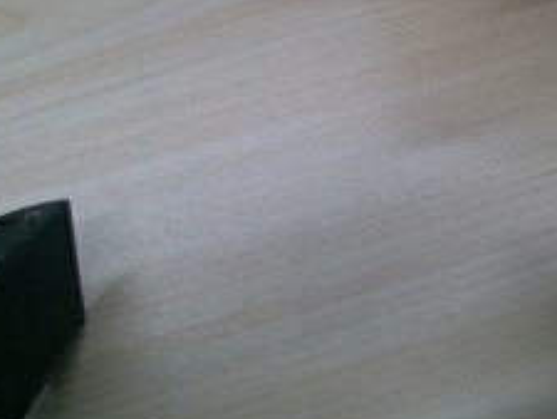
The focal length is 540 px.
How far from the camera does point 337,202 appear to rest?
0.472 feet

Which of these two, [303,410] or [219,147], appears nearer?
[303,410]

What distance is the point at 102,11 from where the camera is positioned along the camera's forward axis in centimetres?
16.9

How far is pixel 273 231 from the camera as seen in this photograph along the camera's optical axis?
14.1 centimetres

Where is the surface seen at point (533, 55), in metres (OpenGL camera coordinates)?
(0.078, 0.047, -0.161)

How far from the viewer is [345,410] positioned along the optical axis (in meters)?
0.12

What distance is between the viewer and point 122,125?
154mm

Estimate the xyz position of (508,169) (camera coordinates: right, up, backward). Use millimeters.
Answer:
(64, 11, -146)

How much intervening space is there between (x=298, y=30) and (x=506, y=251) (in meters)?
0.09

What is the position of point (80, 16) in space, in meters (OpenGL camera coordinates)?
(-0.062, 0.061, -0.169)

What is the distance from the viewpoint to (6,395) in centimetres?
7.8

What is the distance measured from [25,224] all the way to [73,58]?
3.62 inches

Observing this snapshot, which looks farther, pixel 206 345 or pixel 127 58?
pixel 127 58

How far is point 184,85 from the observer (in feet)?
0.52

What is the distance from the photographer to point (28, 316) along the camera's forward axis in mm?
84

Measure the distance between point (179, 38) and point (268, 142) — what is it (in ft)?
0.15

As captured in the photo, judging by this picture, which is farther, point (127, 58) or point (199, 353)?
point (127, 58)

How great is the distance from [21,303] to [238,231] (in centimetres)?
6.7

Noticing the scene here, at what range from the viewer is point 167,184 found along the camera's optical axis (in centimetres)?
14.7

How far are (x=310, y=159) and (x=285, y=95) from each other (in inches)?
0.87

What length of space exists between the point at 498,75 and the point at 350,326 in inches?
3.47
